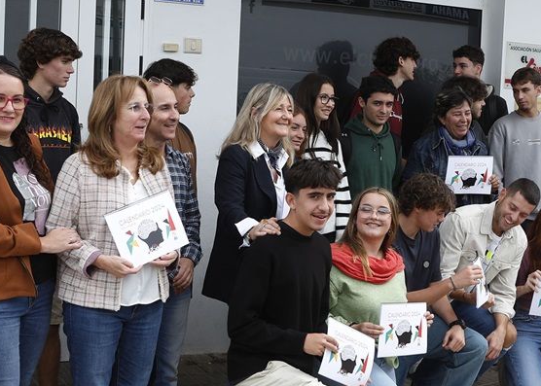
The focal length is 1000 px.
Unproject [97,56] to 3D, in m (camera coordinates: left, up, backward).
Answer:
(1.04, 0.83, -6.11)

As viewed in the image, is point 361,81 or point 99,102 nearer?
point 99,102

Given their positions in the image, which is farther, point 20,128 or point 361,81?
point 361,81

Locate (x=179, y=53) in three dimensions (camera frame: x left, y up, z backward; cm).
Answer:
(57, 87, -630)

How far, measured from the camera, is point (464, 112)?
19.6 feet

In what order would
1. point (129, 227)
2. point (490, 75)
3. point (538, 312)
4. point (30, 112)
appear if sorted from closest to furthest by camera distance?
1. point (129, 227)
2. point (30, 112)
3. point (538, 312)
4. point (490, 75)

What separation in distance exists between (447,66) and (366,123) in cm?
199

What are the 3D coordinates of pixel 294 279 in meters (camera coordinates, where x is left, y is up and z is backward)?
(-0.10, -0.36, -4.15)

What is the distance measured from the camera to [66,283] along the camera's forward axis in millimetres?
3914

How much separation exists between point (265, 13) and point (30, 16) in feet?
5.32

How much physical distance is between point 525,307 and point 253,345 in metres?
2.24

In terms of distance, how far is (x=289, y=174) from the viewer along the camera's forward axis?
178 inches

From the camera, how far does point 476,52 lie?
262 inches

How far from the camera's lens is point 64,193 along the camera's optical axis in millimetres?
3891

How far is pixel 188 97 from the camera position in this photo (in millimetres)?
5052

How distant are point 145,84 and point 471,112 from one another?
2756mm

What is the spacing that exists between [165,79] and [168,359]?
1355 millimetres

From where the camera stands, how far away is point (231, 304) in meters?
4.15

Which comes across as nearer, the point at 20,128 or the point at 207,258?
the point at 20,128

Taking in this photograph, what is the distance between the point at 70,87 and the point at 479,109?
259 centimetres

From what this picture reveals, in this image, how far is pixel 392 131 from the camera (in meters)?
6.46

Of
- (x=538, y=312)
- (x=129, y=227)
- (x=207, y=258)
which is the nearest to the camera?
(x=129, y=227)

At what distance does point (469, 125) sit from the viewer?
6.11 m
